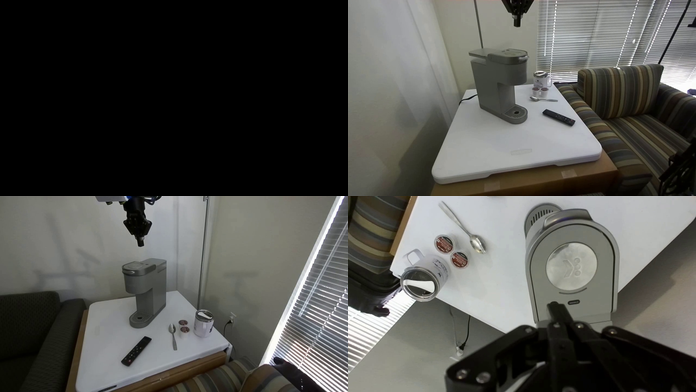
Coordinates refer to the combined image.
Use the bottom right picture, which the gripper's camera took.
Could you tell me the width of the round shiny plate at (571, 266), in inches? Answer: 2.4 in.
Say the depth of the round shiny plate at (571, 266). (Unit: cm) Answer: 24.3 cm.
